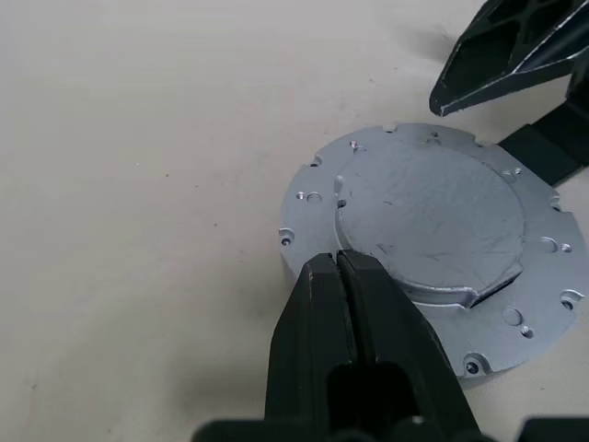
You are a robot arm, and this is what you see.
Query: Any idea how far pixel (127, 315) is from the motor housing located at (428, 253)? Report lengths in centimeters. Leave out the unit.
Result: 10.0
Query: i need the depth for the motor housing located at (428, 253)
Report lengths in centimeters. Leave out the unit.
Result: 10.8
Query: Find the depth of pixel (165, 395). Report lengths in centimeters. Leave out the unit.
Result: 10.8
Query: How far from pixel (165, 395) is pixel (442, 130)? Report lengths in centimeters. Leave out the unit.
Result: 13.2
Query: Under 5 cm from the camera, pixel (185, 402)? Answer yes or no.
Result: no
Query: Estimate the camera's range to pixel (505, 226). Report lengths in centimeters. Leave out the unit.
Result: 11.1
